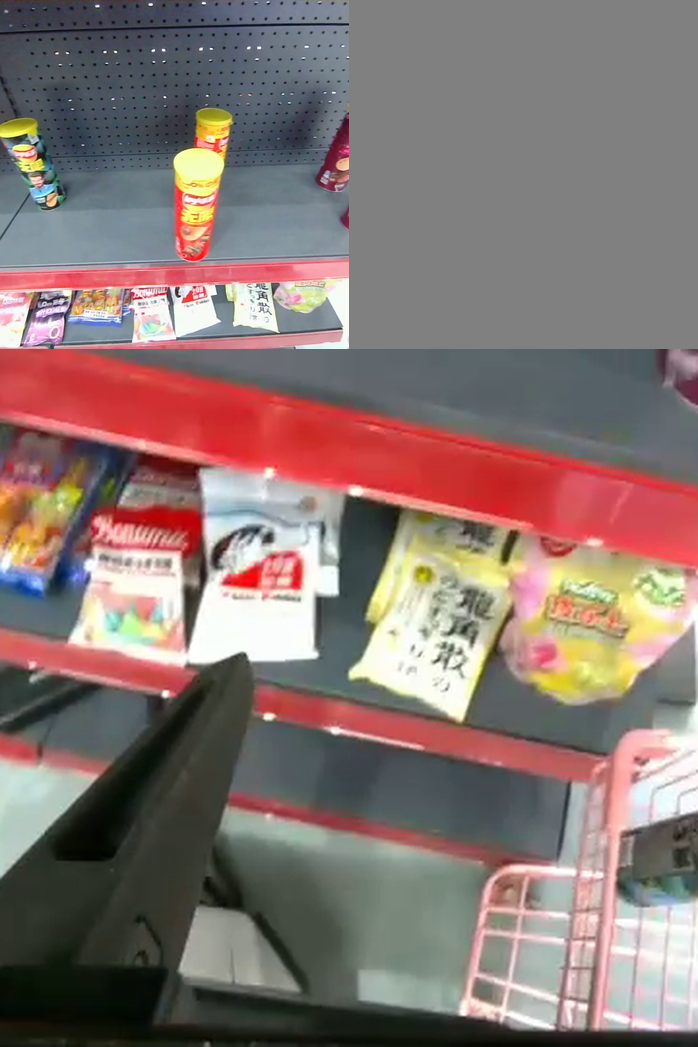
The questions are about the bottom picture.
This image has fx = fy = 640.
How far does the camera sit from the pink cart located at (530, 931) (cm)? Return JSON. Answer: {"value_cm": 102.5}
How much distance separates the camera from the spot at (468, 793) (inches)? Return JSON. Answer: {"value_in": 40.6}
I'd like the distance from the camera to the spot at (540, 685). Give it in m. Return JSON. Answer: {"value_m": 0.661}
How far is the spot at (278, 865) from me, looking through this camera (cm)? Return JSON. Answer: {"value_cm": 114.0}
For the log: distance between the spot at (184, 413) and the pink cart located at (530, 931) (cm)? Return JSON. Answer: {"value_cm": 95.6}
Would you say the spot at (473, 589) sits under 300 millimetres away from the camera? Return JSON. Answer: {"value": false}
